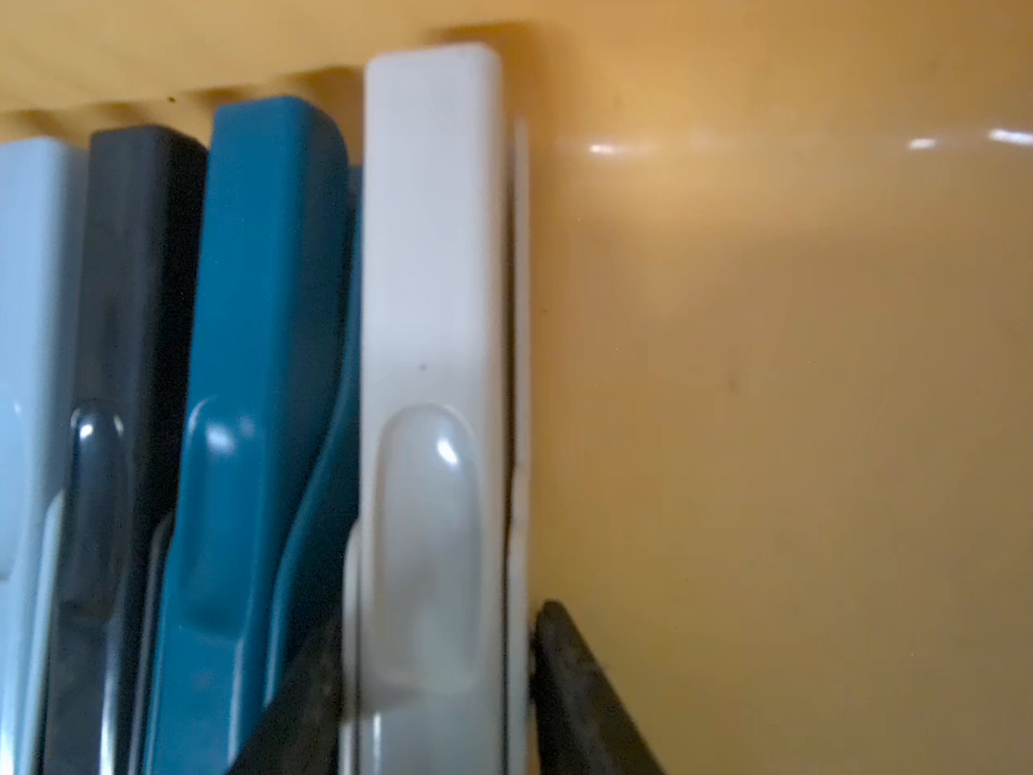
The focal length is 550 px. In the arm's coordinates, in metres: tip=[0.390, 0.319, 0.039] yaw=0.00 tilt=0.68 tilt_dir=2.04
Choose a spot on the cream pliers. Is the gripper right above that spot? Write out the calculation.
Cream pliers: at (427, 358)
Spot straight below the gripper: (448, 647)
Error right in the picture ≈ 0.005 m (measured in the arm's xy plane; from this camera angle, the point appears left of the landing spot)
Error up in the picture ≈ 0.044 m
Picture right, in the arm's axes = (cos(yaw), sin(yaw)) = (cos(0.00), sin(0.00)) = (1.000, 0.000)
Picture up, in the arm's axes = (-sin(yaw), cos(yaw)) = (0.000, 1.000)
Move = error right · picture right + error up · picture up = 0.005 · (1.000, 0.000) + 0.044 · (0.000, 1.000) = (0.005, 0.044) m
Goal = tip + move = (0.390, 0.319) + (0.005, 0.044) = (0.395, 0.363) m
Length of the move = √(0.005² + 0.044²) = 0.044 m
Lined up (within 0.02 m)? 0.044 ≥ 0.02, so no
